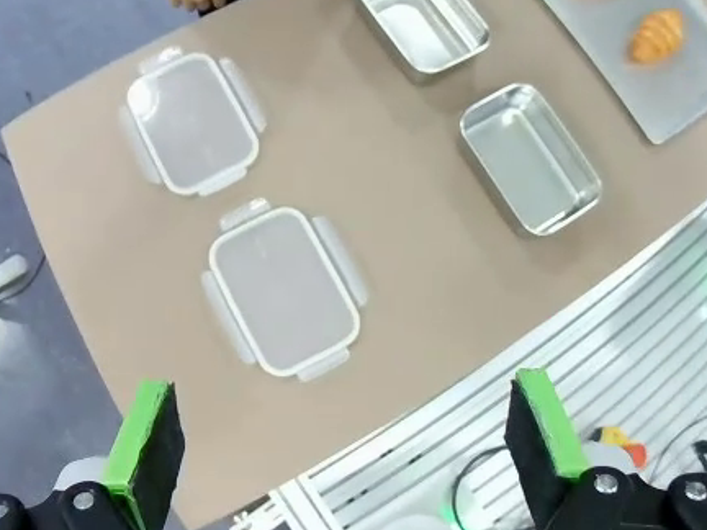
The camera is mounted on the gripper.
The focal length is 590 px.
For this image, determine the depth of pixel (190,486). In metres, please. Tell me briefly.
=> Pixel (190,486) has a depth from the camera of 0.652 m.
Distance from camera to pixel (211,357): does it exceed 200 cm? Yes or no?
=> no
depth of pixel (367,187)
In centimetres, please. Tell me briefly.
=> Pixel (367,187) appears at a camera distance of 74.1 cm.
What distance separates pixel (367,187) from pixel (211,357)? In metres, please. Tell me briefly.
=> Pixel (367,187) and pixel (211,357) are 0.284 m apart.
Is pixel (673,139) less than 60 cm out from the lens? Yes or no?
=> no
